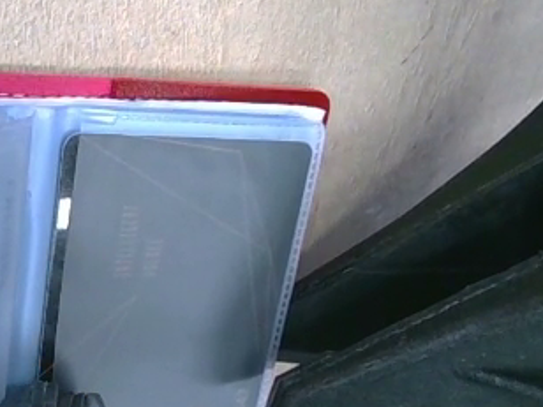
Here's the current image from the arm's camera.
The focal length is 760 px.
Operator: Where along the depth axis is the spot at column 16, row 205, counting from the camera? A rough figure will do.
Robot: ~12 cm
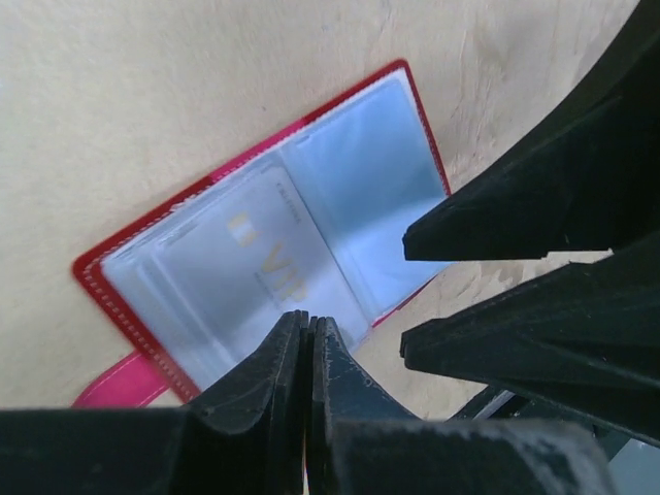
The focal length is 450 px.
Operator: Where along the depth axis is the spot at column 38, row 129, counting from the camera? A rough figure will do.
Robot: ~14 cm
